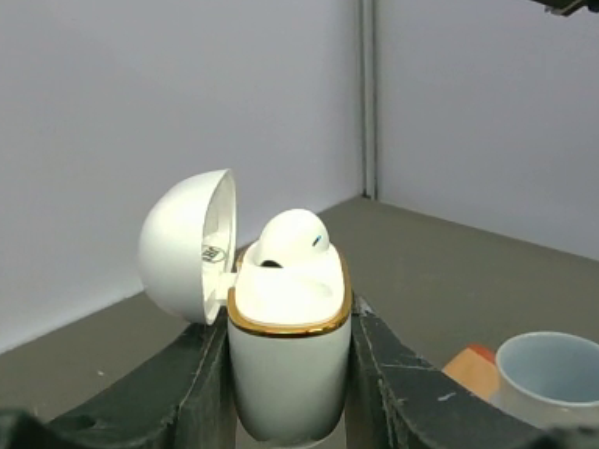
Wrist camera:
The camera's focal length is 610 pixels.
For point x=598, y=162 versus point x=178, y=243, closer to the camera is point x=178, y=243.
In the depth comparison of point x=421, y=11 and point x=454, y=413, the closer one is point x=454, y=413.
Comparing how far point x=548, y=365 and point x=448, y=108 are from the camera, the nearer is point x=548, y=365.
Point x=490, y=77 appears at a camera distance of 868 millimeters.
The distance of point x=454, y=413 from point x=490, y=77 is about 860 millimeters.
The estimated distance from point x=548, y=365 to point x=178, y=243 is 429 millimeters.
